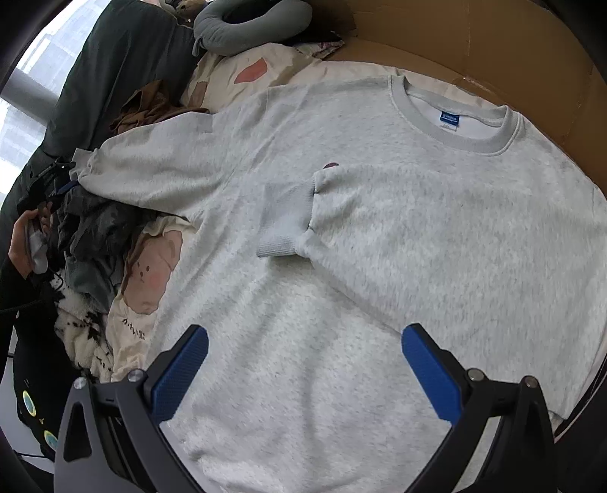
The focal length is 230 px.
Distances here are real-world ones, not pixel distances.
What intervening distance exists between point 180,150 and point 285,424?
436mm

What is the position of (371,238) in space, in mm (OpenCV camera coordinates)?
(65, -17, 222)

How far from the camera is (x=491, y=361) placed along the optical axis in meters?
0.148

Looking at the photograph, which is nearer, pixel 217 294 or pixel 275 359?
pixel 275 359

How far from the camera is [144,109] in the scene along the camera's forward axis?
371 mm

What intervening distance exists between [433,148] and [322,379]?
0.285m

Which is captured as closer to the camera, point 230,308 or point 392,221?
point 392,221

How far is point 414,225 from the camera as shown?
0.687ft

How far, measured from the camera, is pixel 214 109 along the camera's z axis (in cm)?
39.8

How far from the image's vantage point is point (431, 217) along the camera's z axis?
0.671 ft

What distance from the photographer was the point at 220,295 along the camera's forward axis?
0.282 metres

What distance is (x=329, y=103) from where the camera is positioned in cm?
29.8

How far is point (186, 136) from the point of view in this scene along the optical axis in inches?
13.42

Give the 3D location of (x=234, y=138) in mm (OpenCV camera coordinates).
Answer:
(-120, -201, 350)

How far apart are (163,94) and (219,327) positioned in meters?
0.574

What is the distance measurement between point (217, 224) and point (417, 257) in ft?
0.854

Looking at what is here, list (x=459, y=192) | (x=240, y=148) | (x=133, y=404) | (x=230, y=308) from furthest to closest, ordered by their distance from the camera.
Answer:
(x=240, y=148), (x=230, y=308), (x=459, y=192), (x=133, y=404)

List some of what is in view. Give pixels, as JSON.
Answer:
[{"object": "cardboard sheet", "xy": [474, 45]}]
